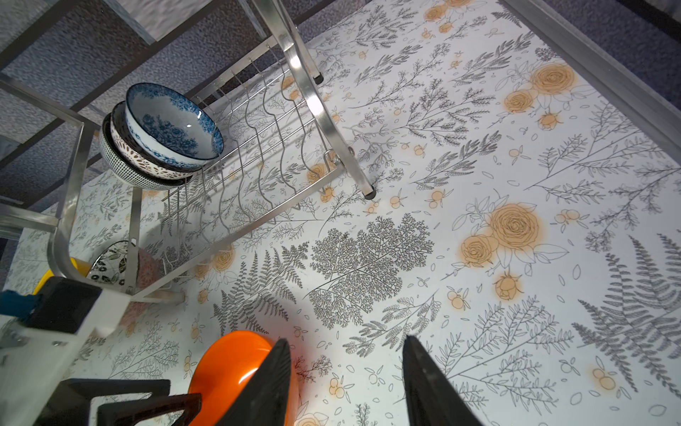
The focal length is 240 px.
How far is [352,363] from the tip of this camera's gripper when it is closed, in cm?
17.1

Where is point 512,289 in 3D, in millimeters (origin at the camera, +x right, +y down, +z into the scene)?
(154, 64, 217)

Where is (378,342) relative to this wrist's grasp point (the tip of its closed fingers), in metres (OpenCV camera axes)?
(0.035, 0.069, 0.144)

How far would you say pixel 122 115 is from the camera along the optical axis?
0.310 meters

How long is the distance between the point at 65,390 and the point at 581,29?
631 millimetres

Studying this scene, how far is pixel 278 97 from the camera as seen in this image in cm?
43.1

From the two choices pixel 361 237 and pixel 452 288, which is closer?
pixel 452 288

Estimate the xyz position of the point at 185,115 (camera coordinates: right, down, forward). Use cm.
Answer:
(-24.5, -14.3, 36.7)

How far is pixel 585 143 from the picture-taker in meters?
0.237

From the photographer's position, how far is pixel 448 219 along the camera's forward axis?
0.257 meters

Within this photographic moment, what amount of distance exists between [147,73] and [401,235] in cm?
54.6

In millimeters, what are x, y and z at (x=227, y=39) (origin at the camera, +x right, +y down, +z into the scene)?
(-219, -307, 447)

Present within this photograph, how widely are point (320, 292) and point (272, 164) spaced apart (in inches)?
8.09

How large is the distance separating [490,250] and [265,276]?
10.30 inches

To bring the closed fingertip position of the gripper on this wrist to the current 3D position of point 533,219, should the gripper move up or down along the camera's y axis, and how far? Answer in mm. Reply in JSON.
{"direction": "up", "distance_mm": 46}

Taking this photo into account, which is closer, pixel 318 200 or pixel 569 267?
pixel 569 267

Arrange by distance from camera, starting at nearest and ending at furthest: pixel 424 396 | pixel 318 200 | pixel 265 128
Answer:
pixel 424 396, pixel 318 200, pixel 265 128

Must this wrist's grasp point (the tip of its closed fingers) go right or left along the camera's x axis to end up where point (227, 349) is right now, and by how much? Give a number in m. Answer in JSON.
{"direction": "left", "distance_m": 0.115}

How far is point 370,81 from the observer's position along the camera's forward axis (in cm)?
36.6

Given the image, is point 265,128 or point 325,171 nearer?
point 325,171

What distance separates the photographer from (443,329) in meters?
0.225

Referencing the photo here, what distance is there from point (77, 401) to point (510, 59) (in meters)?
0.506

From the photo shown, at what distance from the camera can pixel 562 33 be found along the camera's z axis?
0.959 feet

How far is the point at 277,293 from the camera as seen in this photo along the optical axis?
29.7cm

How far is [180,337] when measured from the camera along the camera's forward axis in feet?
1.065

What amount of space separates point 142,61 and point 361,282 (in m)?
0.540

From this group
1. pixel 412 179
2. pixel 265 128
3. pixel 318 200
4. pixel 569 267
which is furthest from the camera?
pixel 265 128
